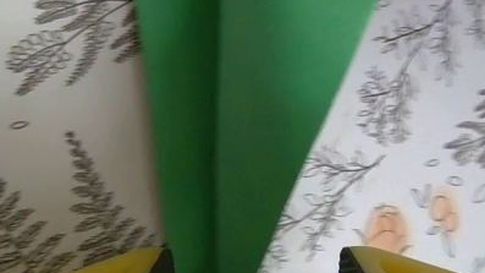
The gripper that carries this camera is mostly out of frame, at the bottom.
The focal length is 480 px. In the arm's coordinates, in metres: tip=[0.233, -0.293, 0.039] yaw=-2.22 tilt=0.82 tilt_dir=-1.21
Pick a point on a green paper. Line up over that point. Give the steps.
Green paper: at (248, 49)
Spot straight below the gripper: (226, 260)
Gap right in the picture: about -0.006 m (measured in the arm's xy plane; from this camera angle, the point appears right of the landing spot)
Gap up in the picture: about 0.042 m
Picture right, in the arm's axes = (cos(yaw), sin(yaw)) = (cos(-2.22), sin(-2.22)) = (-0.605, -0.797)
Picture up, in the arm's axes = (-sin(yaw), cos(yaw)) = (0.797, -0.605)
Move = gap right * picture right + gap up * picture up = -0.006 * (-0.605, -0.797) + 0.042 * (0.797, -0.605) = (0.037, -0.021) m
New position = tip + move = (0.233, -0.293) + (0.037, -0.021) = (0.270, -0.314) m
Length of the move = sqrt(0.037^2 + (-0.021)^2) = 0.043 m
Lined up to begin with (within 0.02 m)? 0.043 >= 0.02, so no
